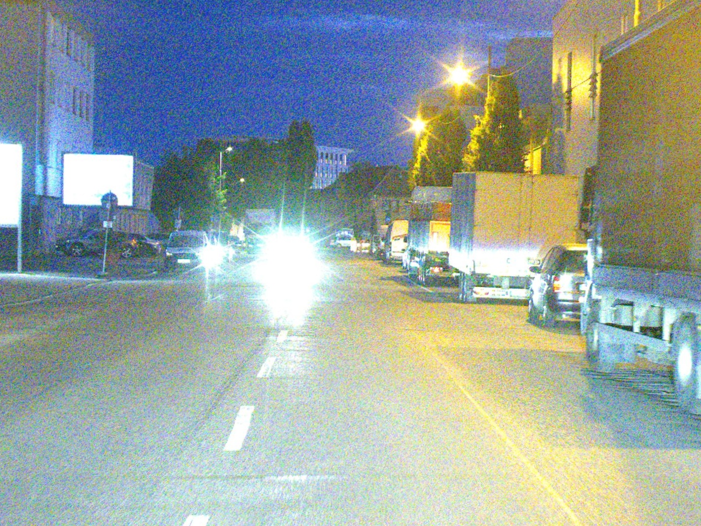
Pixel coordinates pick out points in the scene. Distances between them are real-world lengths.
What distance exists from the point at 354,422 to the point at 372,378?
4.58 metres

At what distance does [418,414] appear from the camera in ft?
49.5

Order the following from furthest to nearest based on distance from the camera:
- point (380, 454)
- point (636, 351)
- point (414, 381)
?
1. point (636, 351)
2. point (414, 381)
3. point (380, 454)

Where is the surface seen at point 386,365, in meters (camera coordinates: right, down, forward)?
(0.43, 1.24, 21.18)

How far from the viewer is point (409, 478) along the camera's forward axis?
11.0 metres

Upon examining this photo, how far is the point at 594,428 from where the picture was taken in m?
14.4

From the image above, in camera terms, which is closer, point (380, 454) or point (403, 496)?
point (403, 496)

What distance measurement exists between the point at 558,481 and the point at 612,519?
4.87ft

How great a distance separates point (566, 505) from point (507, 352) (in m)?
15.4

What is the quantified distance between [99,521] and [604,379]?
11.8m

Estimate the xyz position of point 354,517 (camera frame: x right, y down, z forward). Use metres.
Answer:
(0.02, 1.36, 9.42)

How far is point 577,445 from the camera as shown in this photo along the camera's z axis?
13.0 metres

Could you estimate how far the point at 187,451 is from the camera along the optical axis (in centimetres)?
1233

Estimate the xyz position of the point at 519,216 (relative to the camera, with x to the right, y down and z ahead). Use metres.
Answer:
(4.16, -1.12, 42.75)

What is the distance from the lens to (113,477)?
1099cm

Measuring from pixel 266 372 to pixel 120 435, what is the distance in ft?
19.9

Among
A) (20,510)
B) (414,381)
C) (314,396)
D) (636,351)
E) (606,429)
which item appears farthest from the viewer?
(636,351)

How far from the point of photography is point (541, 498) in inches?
405

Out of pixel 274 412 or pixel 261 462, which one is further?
pixel 274 412

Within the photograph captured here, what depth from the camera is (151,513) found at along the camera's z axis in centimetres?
947

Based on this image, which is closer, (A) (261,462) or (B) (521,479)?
(B) (521,479)

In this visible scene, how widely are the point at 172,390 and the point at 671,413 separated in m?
4.87

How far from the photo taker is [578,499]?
1018cm
